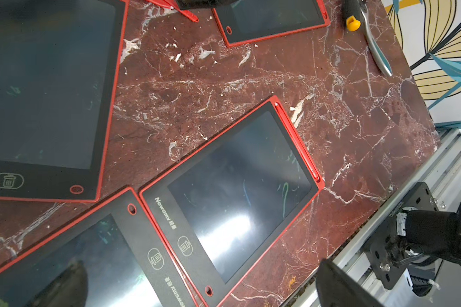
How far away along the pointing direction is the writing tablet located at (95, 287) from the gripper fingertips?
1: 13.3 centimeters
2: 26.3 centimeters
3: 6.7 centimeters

3

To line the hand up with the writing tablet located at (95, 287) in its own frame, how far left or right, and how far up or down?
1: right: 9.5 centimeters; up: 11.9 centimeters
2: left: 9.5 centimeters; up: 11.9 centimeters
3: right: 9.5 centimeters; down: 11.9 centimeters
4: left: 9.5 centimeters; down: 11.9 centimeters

4

